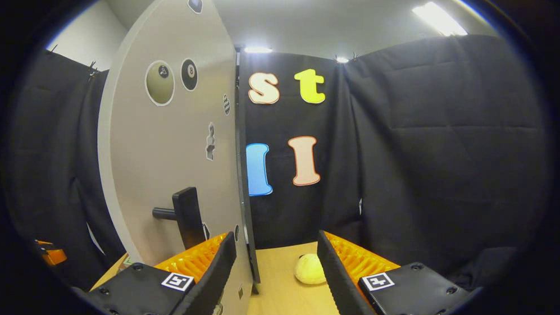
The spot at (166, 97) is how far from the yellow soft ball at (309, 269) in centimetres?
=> 64.4 cm
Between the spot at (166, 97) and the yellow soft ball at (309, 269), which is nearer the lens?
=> the spot at (166, 97)
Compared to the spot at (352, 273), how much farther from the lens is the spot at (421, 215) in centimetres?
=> 54.0 cm
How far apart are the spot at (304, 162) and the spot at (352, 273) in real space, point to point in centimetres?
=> 84.8 cm
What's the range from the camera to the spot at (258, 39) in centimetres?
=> 92.8 cm
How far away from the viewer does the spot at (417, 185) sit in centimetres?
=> 65.6 cm
